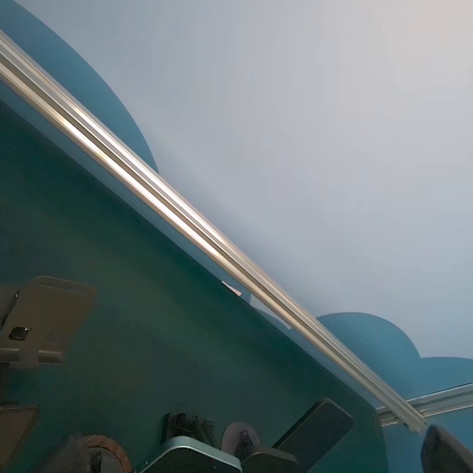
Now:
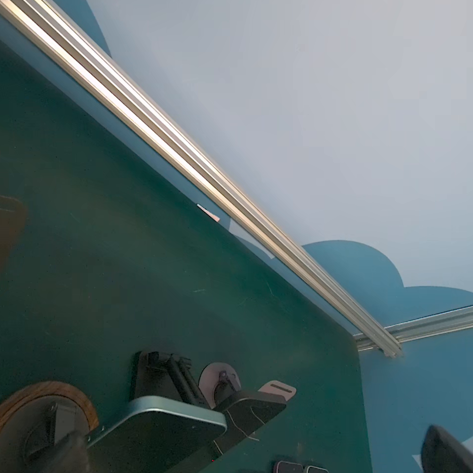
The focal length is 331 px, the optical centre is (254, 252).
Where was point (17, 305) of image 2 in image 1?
[75, 368]
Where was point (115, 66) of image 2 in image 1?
[161, 178]
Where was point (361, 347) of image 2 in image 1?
[384, 422]
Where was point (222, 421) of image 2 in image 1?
[238, 466]
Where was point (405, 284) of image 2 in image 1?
[422, 355]
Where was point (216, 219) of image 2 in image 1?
[238, 294]
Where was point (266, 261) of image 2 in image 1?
[284, 332]
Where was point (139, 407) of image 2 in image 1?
[170, 446]
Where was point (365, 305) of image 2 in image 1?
[384, 376]
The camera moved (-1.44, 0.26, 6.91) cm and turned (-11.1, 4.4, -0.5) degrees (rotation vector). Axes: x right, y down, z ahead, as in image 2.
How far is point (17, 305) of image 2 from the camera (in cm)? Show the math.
Match in image 1: (75, 368)
Lens distortion: small, but non-square pixels can throw off triangulation
Depth ~ 28.8 cm
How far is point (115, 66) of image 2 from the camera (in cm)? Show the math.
Match in image 1: (161, 178)
Lens distortion: small, but non-square pixels can throw off triangulation
Depth ~ 34.3 cm
